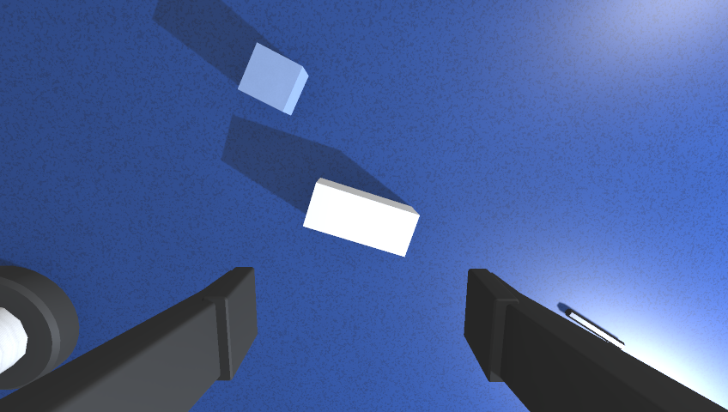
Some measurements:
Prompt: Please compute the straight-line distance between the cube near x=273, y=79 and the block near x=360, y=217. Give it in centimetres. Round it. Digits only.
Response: 10

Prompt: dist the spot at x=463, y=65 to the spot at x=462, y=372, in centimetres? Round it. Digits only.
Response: 24

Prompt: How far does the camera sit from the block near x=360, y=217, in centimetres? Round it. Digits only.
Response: 22

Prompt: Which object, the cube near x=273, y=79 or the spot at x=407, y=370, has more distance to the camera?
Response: spot at x=407, y=370

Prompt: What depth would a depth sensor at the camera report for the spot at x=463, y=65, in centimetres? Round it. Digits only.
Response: 23

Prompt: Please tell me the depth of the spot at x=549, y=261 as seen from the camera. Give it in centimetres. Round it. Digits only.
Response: 26

